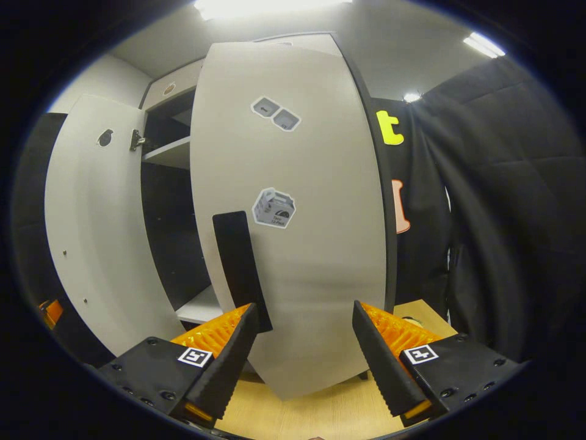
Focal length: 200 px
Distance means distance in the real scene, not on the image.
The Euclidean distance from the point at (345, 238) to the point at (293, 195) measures 9.7 centimetres.
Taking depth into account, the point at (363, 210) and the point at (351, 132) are 13.0 centimetres apart.
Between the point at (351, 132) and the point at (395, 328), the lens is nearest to the point at (395, 328).
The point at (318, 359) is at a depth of 28.6 centimetres.
